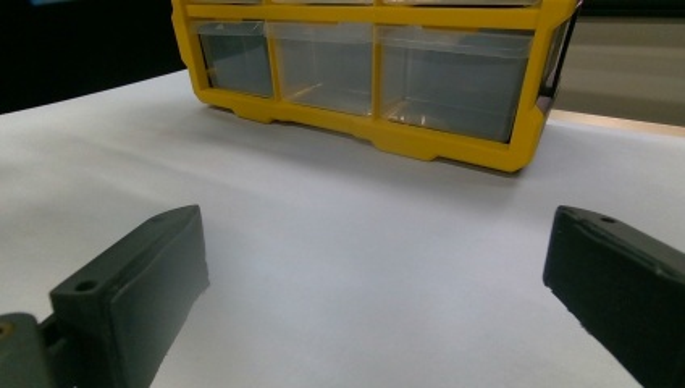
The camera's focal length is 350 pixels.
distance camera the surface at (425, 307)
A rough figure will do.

About 18 cm.

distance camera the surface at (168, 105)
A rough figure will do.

About 46 cm.

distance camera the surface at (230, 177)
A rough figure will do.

About 30 cm.

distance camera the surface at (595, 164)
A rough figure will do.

About 29 cm.

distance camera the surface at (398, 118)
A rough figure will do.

About 32 cm.

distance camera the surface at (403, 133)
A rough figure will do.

About 31 cm.

